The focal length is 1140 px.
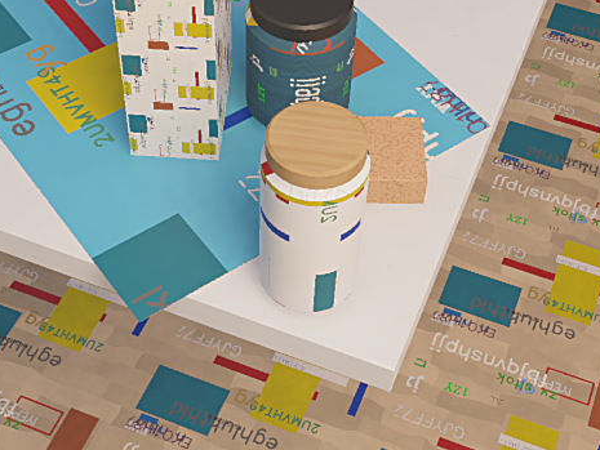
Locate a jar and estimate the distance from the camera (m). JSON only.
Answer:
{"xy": [312, 204], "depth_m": 0.646}

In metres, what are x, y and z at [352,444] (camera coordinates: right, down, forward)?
(0.070, 0.289, 1.515)

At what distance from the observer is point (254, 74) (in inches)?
31.51

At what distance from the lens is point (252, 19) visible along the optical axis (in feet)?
2.549

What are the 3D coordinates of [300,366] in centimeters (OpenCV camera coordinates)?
(0.0, 19.6, 158.6)

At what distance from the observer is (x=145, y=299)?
73.9 centimetres

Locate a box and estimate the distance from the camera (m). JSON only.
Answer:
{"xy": [174, 21], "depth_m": 0.714}

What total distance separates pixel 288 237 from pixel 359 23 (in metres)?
0.295

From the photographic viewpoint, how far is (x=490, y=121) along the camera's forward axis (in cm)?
84.9

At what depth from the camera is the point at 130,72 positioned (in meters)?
0.751

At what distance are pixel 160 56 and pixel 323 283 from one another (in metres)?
0.182

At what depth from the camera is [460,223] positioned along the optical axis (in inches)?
69.03

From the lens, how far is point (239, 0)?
92.5cm

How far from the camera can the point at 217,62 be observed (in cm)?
75.2
